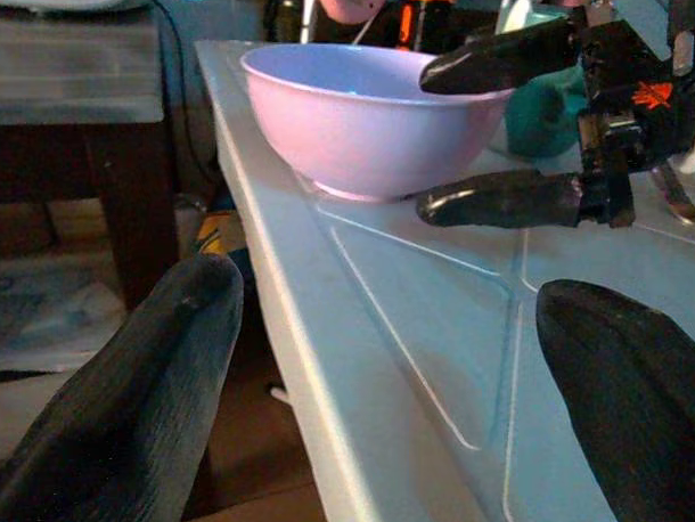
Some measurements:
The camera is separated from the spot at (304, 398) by 15 cm.
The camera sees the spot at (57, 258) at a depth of 88 cm.
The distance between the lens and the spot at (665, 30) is 14 cm.
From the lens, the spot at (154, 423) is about 6 cm away.
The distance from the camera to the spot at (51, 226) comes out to 90 cm.
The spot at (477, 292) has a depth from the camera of 18 cm.
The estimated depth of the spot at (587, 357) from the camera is 8 cm.
